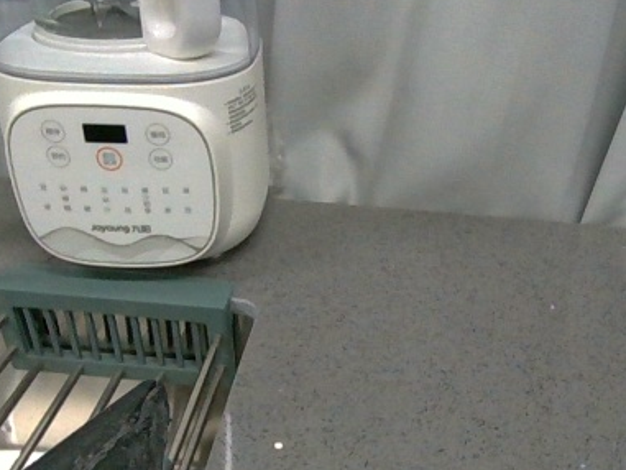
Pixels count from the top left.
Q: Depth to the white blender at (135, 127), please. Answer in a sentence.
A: The image puts the white blender at (135, 127) at a depth of 480 millimetres.
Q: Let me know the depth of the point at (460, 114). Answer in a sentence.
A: The depth at the point at (460, 114) is 619 millimetres.
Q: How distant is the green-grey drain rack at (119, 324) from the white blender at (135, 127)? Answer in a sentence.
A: The distance from the white blender at (135, 127) to the green-grey drain rack at (119, 324) is 175 millimetres.
